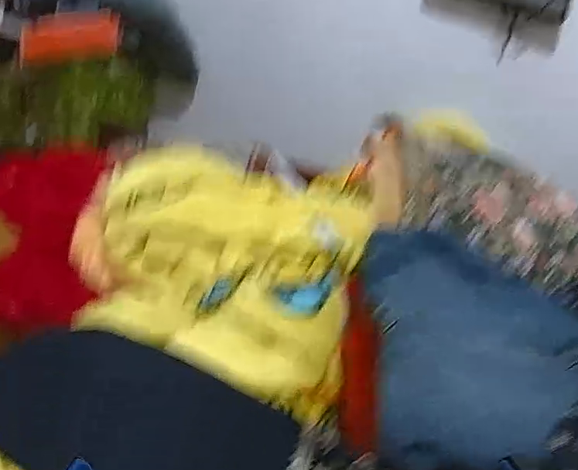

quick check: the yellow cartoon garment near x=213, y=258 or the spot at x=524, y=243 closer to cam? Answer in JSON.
{"answer": "yellow cartoon garment near x=213, y=258"}
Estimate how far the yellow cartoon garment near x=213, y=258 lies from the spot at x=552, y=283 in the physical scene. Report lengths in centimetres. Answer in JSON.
{"answer_cm": 46.9}
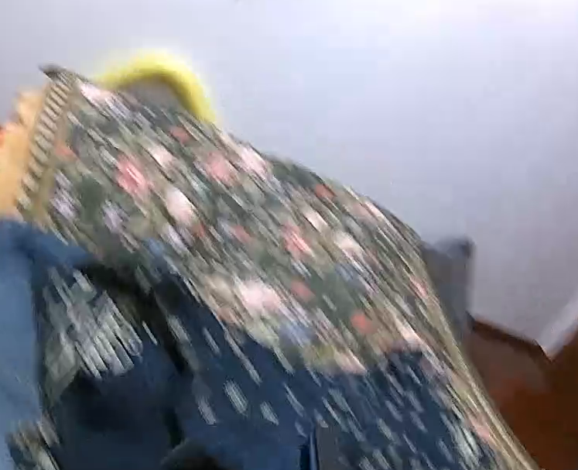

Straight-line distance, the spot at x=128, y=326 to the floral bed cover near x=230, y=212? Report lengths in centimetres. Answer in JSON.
{"answer_cm": 36.2}
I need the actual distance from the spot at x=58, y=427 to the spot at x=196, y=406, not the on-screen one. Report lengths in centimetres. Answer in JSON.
{"answer_cm": 8.4}
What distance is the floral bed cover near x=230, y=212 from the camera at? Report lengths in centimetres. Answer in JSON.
{"answer_cm": 64.3}
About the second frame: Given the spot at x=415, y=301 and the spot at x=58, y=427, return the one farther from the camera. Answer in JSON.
{"answer": "spot at x=415, y=301"}
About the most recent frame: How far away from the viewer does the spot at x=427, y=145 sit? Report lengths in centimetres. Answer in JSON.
{"answer_cm": 156.1}
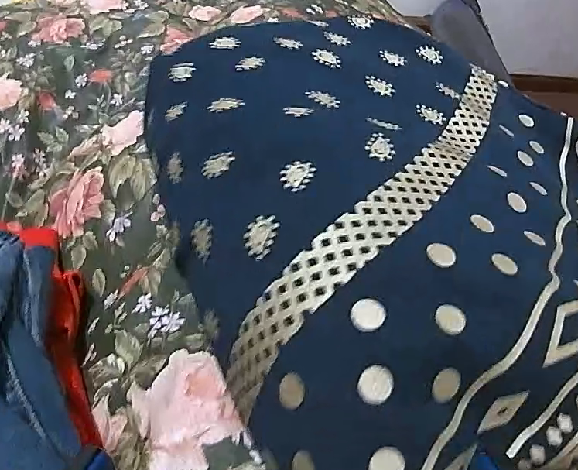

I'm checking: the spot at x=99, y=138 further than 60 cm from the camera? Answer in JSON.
{"answer": false}
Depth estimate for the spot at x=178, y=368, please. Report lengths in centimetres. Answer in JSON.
{"answer_cm": 18.8}
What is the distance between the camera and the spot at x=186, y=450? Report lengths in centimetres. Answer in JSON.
{"answer_cm": 16.0}
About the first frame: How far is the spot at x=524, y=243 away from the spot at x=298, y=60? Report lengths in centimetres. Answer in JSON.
{"answer_cm": 108.5}
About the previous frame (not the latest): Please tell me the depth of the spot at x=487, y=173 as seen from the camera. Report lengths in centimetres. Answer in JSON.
{"answer_cm": 164.4}
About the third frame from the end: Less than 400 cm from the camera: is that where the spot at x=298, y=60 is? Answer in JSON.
{"answer": true}
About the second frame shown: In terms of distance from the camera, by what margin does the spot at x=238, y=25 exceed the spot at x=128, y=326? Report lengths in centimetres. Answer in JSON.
{"answer_cm": 98.5}
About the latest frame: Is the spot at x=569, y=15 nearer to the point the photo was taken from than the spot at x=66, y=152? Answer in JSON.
{"answer": false}
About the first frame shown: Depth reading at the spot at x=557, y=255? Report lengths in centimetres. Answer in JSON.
{"answer_cm": 62.2}
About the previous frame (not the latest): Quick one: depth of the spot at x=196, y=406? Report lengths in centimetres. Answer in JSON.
{"answer_cm": 26.4}
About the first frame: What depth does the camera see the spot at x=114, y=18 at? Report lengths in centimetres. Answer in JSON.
{"answer_cm": 118.8}
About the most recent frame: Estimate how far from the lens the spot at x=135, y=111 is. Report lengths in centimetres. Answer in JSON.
{"answer_cm": 38.9}
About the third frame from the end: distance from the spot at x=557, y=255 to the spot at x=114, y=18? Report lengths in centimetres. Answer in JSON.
{"answer_cm": 123.3}
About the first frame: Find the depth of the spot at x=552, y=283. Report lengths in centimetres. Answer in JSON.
{"answer_cm": 58.9}
